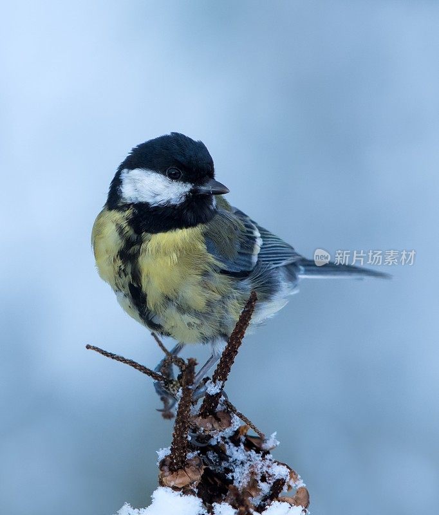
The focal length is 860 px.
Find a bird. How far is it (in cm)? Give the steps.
Position in the image: (192, 248)
Edge pixels: (109, 186), (277, 309)
Apparent size = sqrt((277 - 109)^2 + (309 - 186)^2) = 208 px
True size ≈ 5.3 cm
Depth = focal length * true size / apparent size = 860 * 5.3 / 208 = 21.9 cm
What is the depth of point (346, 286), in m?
0.312
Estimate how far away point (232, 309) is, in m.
0.224
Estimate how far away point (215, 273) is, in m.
0.225
